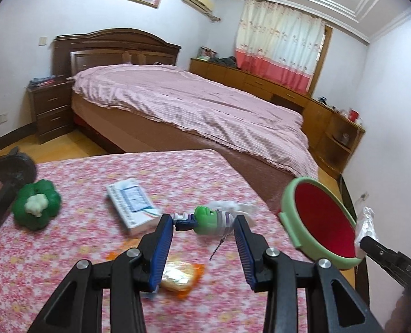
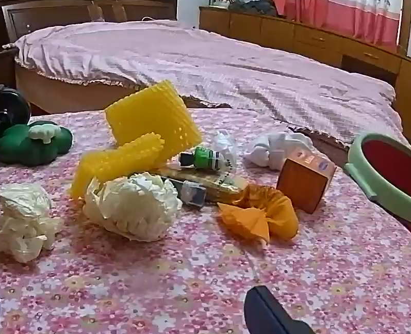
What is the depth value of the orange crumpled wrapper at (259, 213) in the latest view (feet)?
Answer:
0.9 feet
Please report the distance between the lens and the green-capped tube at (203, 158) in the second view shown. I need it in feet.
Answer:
1.0 feet
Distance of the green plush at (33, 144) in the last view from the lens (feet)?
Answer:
1.0 feet
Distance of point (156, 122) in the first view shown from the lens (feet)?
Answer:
2.9 feet
